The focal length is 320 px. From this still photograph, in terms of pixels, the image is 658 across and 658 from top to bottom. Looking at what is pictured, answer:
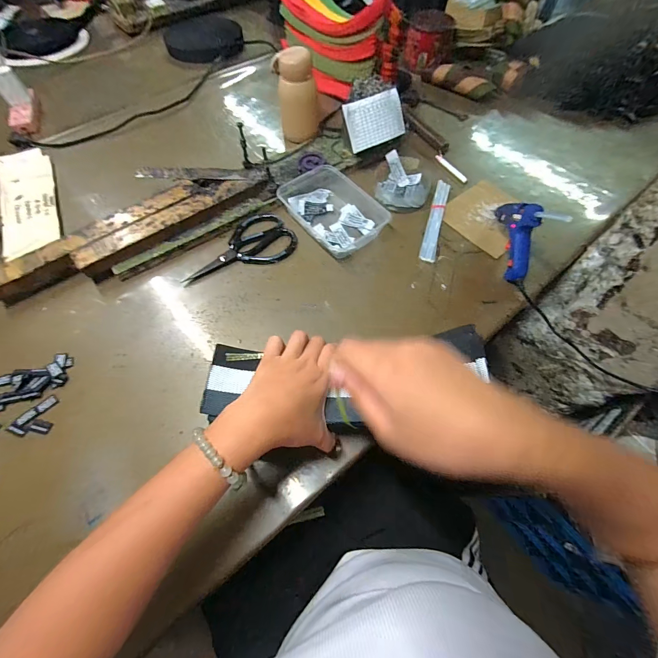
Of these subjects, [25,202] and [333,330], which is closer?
[333,330]

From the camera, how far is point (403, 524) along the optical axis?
44.1 cm

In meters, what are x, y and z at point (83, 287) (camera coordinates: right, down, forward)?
(-0.372, -0.062, 0.482)

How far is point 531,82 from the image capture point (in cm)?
72.9

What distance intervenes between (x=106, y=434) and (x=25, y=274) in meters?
0.267

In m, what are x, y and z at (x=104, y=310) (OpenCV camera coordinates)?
(-0.327, -0.026, 0.463)

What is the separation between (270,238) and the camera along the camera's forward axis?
1.723 ft

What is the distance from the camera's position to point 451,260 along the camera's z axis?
50.8 centimetres

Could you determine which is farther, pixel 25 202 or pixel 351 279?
pixel 25 202

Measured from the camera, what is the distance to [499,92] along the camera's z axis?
2.389 ft

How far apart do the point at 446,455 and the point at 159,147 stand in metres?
0.775

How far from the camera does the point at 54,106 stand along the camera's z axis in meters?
0.752

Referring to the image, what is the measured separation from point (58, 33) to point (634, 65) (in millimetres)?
1425

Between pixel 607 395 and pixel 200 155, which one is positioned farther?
pixel 200 155

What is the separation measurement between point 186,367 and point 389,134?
51.2 centimetres

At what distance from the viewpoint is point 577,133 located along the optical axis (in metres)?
0.682

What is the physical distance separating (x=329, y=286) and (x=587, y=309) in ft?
1.276

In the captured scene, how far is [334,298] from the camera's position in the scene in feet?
1.565

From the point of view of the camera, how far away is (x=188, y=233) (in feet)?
1.668

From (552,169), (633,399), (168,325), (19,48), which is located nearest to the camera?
(168,325)

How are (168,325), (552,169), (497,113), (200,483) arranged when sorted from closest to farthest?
(200,483), (168,325), (552,169), (497,113)

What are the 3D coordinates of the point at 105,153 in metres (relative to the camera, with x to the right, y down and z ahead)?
(-0.440, -0.345, 0.625)

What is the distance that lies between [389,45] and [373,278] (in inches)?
18.46
